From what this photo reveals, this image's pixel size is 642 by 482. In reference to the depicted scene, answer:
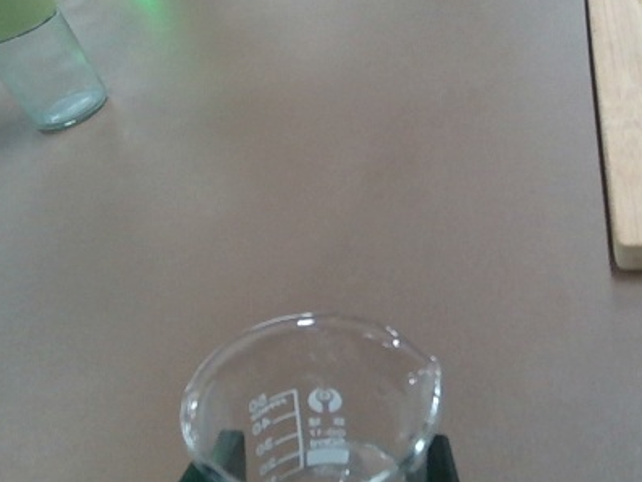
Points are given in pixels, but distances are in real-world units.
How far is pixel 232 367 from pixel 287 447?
2.7 cm

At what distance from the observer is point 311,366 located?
17.7 centimetres

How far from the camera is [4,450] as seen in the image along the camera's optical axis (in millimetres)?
305

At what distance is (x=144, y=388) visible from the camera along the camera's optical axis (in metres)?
0.307

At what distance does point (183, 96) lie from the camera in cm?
53.7

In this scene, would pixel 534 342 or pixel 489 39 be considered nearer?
pixel 534 342

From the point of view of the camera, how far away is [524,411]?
23.8 cm

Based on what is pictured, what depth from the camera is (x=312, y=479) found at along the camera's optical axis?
0.517ft

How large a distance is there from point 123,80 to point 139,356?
35.9 cm

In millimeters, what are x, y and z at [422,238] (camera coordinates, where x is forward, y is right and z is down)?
(325, 54, -1)

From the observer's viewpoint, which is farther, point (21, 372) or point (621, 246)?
point (21, 372)

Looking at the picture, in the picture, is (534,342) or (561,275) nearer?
(534,342)

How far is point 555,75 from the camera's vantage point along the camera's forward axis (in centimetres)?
40.1

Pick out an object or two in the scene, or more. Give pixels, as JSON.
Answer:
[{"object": "beaker", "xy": [312, 432]}]

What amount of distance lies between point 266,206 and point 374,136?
0.086 meters

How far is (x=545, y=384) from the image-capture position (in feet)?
0.799

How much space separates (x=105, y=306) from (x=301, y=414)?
8.92 inches

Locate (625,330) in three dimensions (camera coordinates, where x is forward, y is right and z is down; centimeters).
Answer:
(24.9, 12.6, 3.7)
